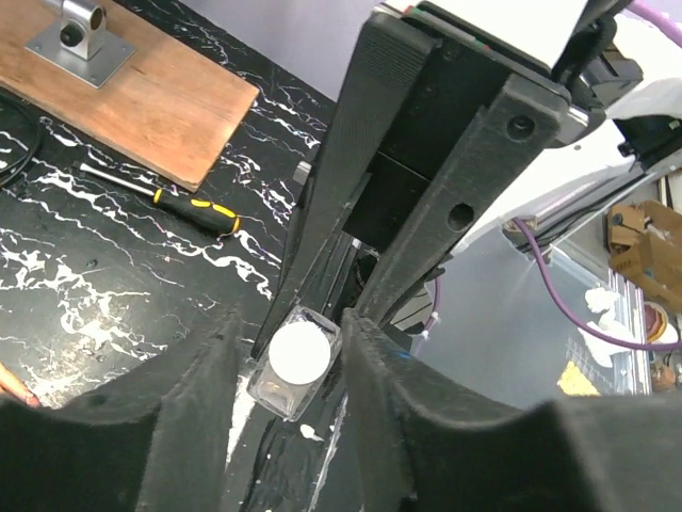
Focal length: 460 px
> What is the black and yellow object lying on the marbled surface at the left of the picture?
It is a screwdriver.
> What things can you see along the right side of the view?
Cardboard boxes, a purple cable, crumpled white material and a yellow item
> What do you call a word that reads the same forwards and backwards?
A palindrome
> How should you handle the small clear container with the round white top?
Grip it gently by its sides and keep it upright so that it doesn't slip or spill.
> Find the distance between the dull metal bracket at 79,32 and the camera. In inches, please.
about 20.9 inches
> Work out how far the surface at 487,121 is from the camera's viewpoint. In inches, please.
about 5.8 inches
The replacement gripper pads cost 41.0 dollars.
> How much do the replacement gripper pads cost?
41.0 dollars
> closest to cam between the surface at 660,255 and the board at 162,110?
the board at 162,110
> depth of the surface at 672,28
In inches, please.
about 13.0 inches
